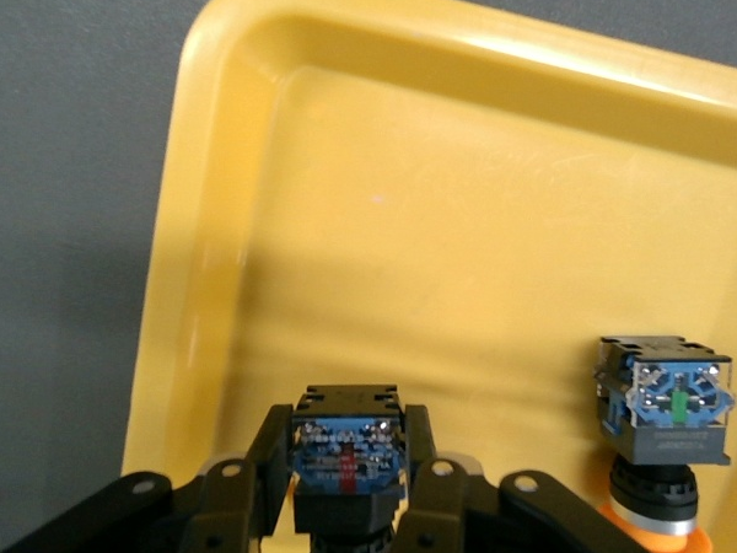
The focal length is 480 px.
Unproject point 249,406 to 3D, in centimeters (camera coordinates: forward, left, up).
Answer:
(20.0, 5.0, -5.4)

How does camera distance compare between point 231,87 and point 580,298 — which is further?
point 580,298

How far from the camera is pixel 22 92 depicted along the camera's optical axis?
0.595 ft

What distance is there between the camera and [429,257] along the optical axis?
0.186 metres

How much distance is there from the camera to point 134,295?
7.68 inches

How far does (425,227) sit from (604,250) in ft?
0.231

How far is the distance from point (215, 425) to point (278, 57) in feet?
0.483

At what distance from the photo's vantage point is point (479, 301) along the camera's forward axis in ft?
0.620

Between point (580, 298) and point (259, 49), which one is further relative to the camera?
point (580, 298)

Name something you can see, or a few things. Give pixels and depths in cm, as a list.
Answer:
- black-bodied button (347, 450): 13.8 cm

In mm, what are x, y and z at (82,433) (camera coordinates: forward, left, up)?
(208, 125, -69)

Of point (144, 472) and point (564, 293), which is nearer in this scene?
point (144, 472)

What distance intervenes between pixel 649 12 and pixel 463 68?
0.075 m

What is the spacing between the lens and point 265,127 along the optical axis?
0.570ft

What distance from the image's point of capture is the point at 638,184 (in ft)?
0.586

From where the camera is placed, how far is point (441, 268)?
18.7 centimetres

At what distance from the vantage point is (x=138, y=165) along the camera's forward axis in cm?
18.5

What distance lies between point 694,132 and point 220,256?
0.171 meters
